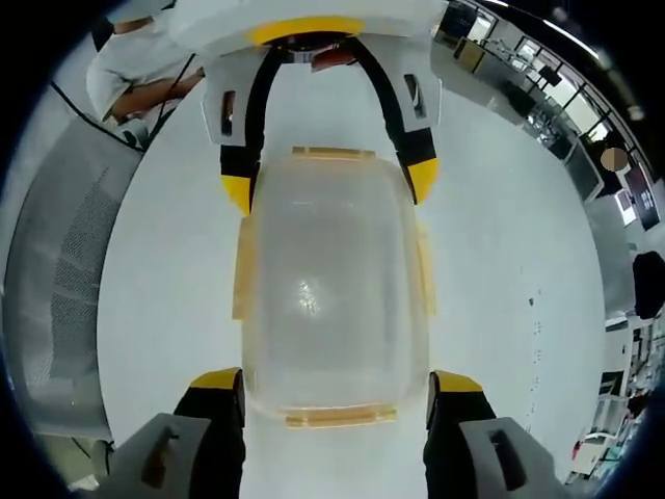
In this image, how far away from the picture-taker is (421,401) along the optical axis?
0.17m

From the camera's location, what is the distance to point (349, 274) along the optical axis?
0.581 feet

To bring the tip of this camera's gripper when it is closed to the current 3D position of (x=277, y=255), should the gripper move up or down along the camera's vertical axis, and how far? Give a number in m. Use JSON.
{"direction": "up", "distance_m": 0.066}

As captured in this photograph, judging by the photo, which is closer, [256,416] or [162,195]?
[256,416]

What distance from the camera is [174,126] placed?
0.24 m

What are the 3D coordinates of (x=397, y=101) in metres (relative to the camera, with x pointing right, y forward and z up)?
(0.032, 0.083, 0.084)

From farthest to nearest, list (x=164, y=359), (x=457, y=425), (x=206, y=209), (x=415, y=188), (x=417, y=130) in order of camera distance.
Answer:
(x=206, y=209)
(x=164, y=359)
(x=415, y=188)
(x=417, y=130)
(x=457, y=425)

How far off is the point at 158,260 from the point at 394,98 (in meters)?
0.25

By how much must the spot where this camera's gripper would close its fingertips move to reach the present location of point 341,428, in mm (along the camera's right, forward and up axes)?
(-5, 28, -87)

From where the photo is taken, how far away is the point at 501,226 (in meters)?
0.23

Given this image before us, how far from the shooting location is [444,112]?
29.6 centimetres

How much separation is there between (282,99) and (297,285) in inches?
11.65

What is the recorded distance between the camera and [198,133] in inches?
9.09

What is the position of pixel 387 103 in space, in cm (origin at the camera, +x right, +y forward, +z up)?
(2.9, 9.1, 8.8)

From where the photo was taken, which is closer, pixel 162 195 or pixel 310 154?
pixel 310 154

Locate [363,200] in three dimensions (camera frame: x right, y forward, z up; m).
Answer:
(0.026, 0.189, 0.061)

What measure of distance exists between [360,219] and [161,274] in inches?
8.16

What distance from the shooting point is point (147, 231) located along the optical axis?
0.19 meters

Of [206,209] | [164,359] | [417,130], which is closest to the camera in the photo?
[417,130]

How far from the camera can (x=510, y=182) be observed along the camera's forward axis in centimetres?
26.6

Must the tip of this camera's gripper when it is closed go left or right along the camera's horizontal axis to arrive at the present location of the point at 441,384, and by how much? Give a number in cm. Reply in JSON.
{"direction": "right", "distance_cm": 3.9}

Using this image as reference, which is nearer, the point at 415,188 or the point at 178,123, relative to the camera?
the point at 415,188

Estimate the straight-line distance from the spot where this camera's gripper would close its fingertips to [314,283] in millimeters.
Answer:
68

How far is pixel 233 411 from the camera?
0.06m

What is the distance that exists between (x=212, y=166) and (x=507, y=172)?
466 mm

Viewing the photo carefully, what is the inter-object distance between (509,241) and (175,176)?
0.45 m

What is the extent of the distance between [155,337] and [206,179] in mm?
183
